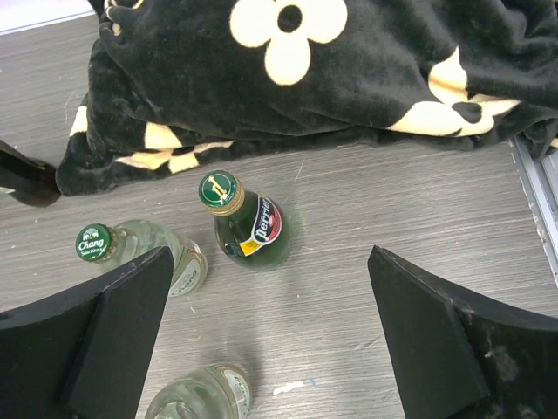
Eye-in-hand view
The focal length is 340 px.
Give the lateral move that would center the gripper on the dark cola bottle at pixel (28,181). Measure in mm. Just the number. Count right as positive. -291
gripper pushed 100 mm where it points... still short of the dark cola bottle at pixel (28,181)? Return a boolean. True
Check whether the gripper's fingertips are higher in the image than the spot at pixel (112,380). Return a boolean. True
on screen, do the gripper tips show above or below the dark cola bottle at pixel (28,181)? Below
